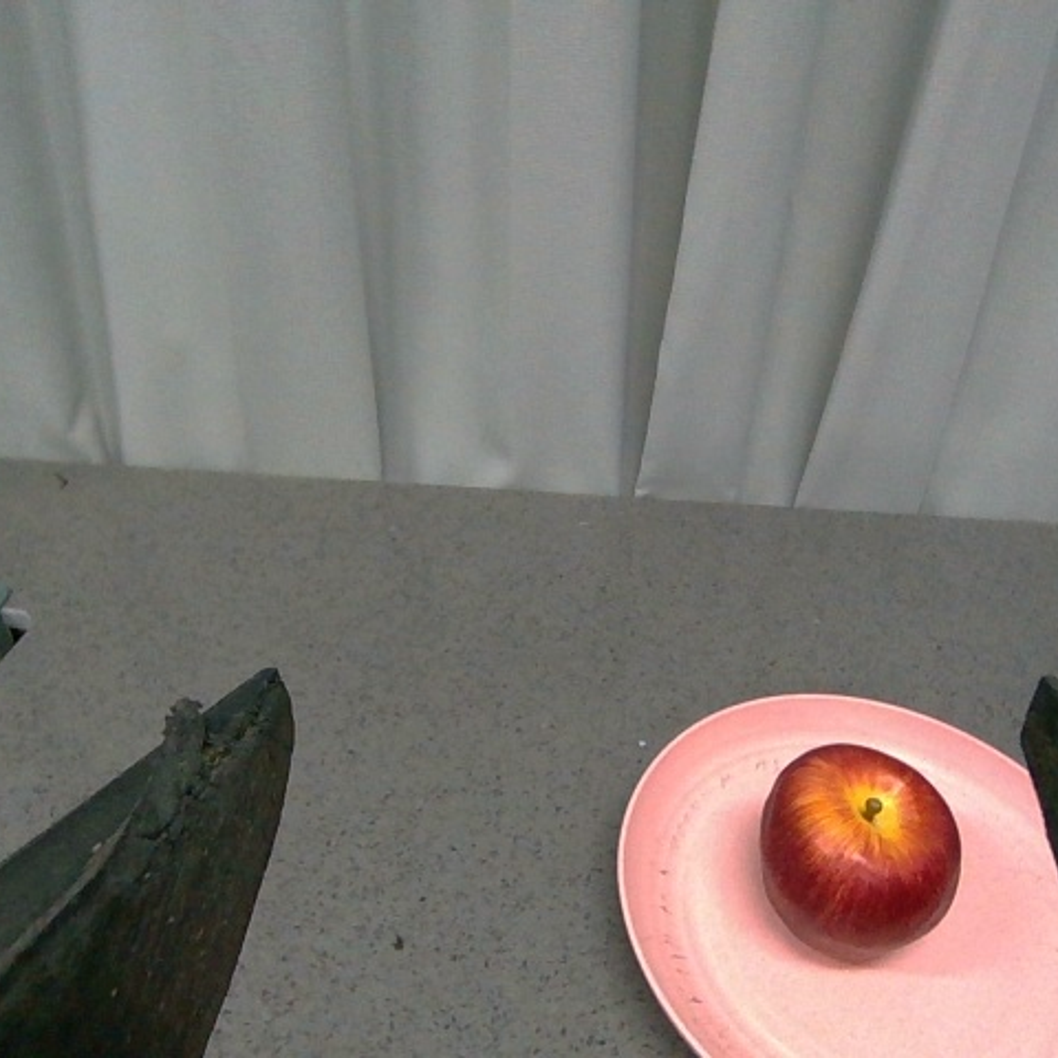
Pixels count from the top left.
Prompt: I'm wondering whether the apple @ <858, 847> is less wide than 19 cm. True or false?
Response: True.

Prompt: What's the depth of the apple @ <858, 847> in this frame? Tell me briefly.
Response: In camera coordinates, the apple @ <858, 847> has a depth of 34 cm.

